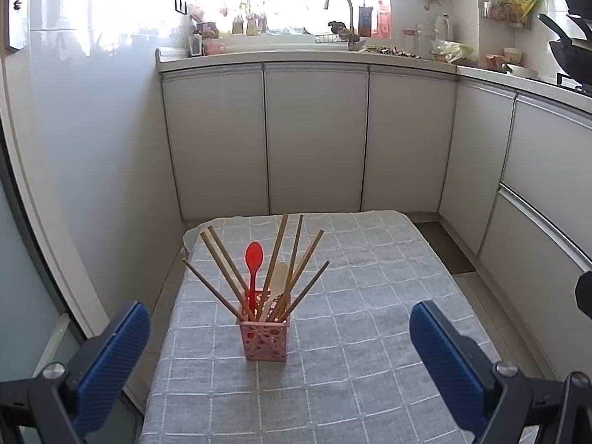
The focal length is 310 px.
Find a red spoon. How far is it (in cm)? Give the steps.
Position in the image: (255, 255)
Endpoints: (254, 241), (254, 312)
Apparent size = 312 - 241 = 71 px
Actual size ≈ 11.0 cm
Depth = focal length × actual size / apparent size = 310 × 11.0 / 71 = 48.0 cm
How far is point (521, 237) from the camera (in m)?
0.750
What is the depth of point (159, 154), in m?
1.065
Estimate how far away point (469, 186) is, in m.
1.055
